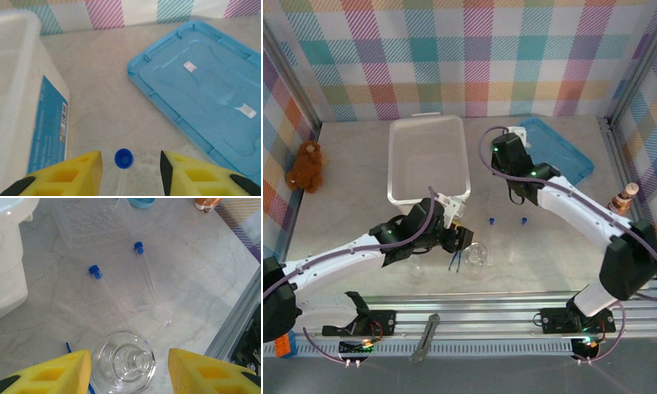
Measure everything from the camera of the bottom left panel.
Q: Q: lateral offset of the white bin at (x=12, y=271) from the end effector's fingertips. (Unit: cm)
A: Probably 9.3 cm to the left.
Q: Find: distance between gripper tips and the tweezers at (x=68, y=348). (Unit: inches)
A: Close to 5.6 in.
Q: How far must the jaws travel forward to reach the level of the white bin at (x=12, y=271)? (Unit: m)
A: Still 0.054 m.
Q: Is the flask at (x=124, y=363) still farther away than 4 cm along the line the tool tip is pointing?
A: Yes
